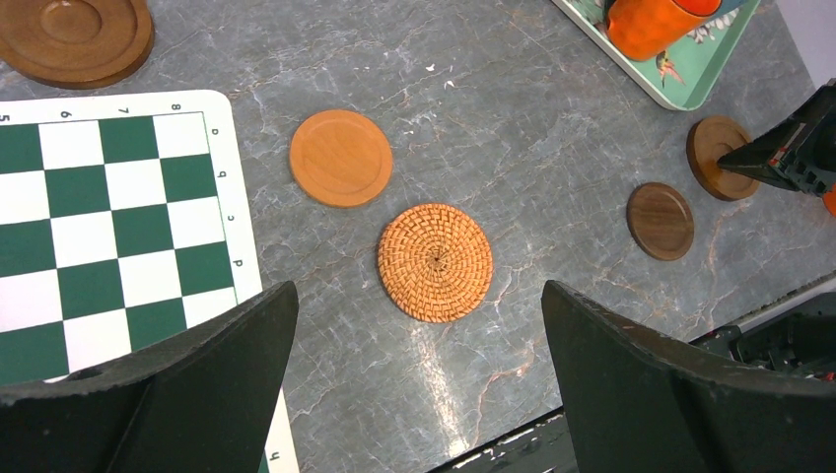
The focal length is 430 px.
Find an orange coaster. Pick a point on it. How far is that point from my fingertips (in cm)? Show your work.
Where the fingertips would meet: at (418, 291), depth ~ 14.9 cm
Orange coaster: at (340, 152), depth ~ 37.5 cm
Forward = object depth - fingertip depth = 37.5 - 14.9 = 22.6 cm
Right of the fingertips ~ -7.2 cm
Down from the fingertips ~ -9.4 cm
Distance = sqrt(forward**2 + right**2 + down**2) = sqrt(22.6**2 + (-7.2)**2 + (-9.4)**2) = 25.5 cm
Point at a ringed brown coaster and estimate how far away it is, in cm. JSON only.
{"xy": [718, 135], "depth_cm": 52.5}
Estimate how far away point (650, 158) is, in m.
0.49
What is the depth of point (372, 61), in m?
0.41
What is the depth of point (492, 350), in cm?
38.5
